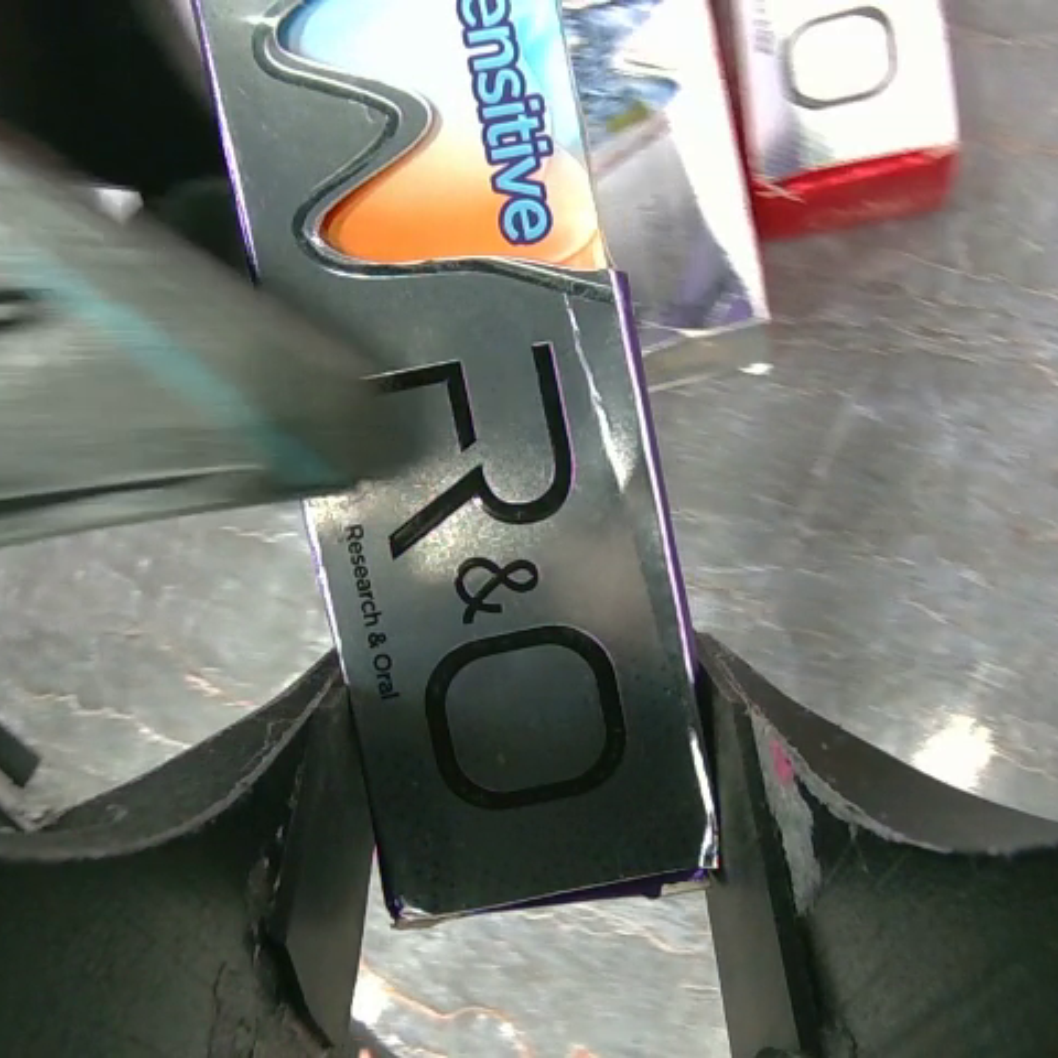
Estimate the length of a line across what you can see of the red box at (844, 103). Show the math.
Real size ≈ 4.9 cm
Opposite edges: (737, 121), (952, 85)
Size in the image = √((952 - 737)² + (121 - 85)²) = 218 px
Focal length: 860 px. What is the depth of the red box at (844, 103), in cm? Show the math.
Depth = focal length · real size / size in the image = 860 · 4.9 / 218 = 19.3 cm
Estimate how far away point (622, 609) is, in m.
0.113
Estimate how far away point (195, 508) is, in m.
0.093
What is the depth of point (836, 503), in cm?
24.0
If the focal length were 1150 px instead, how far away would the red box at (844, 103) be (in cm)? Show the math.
Depth = focal length · real size / size in the image = 1150 · 4.9 / 218 = 25.8 cm
